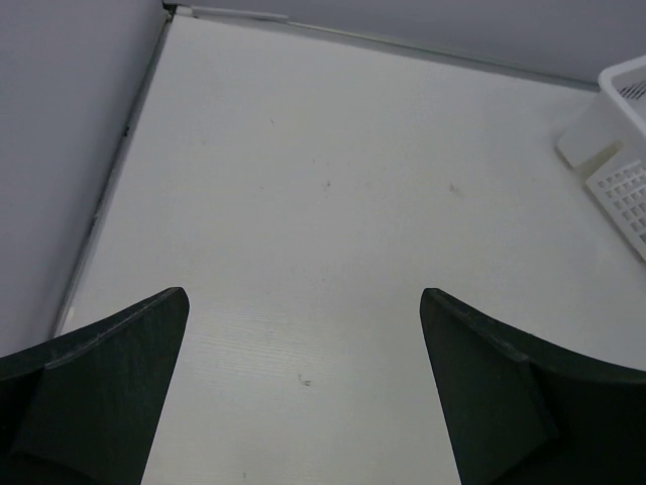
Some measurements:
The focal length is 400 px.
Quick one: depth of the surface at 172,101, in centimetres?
approximately 59.0 cm

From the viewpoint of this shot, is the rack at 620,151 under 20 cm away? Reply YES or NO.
NO

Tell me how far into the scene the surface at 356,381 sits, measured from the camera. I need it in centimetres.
approximately 47.3 cm

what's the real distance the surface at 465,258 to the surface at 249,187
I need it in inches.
approximately 12.5 in

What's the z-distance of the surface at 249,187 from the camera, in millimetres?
approximately 552 mm

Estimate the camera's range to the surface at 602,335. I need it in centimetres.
approximately 53.0 cm

